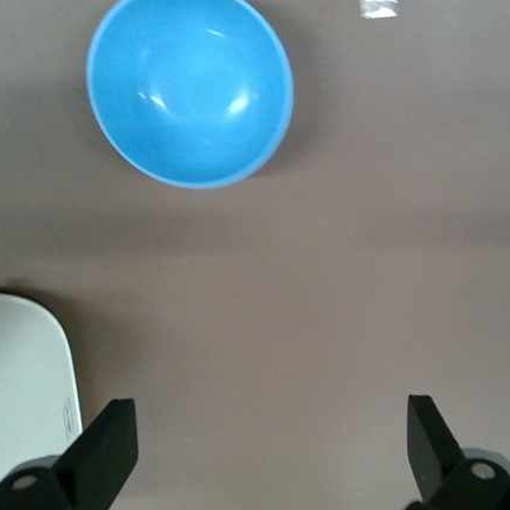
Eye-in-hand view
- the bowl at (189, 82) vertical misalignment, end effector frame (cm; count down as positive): -16
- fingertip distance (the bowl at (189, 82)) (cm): 26
